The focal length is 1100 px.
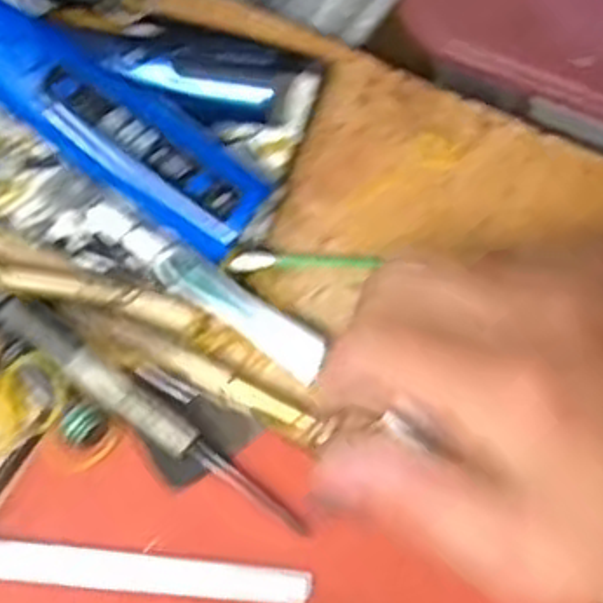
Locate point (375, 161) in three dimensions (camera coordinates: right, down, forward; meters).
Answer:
(0.028, -0.053, 0.414)

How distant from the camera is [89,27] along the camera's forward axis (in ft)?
1.408

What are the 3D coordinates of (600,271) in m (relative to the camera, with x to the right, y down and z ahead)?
(0.076, -0.008, 0.281)

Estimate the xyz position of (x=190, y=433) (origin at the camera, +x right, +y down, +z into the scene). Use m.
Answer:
(-0.038, 0.045, 0.374)

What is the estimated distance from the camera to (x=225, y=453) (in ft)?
1.233

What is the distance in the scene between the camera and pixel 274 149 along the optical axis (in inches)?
16.49

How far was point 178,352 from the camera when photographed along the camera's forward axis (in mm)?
389

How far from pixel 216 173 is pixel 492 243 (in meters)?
0.104

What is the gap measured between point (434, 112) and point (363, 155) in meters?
0.032

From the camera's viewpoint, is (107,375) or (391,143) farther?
(391,143)

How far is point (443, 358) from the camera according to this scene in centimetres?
27.2

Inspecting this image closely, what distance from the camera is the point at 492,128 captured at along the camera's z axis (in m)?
0.412

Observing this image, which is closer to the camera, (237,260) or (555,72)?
(237,260)

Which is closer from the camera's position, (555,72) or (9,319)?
(9,319)

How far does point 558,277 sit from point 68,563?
0.194 meters

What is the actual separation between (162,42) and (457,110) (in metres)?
0.114

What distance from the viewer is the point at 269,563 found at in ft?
1.202

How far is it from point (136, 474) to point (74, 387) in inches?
1.47

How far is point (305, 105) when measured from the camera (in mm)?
415

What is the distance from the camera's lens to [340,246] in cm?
40.5

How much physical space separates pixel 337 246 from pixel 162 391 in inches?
3.28
